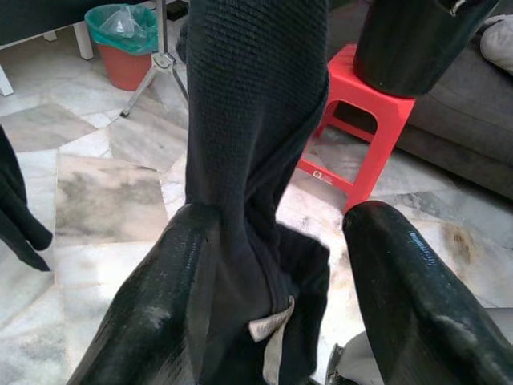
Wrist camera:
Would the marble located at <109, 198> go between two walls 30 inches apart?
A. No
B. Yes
B
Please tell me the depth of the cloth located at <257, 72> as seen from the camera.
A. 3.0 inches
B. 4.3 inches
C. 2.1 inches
A
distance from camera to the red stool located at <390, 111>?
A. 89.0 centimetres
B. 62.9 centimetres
A
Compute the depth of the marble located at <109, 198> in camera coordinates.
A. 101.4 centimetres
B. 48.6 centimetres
A
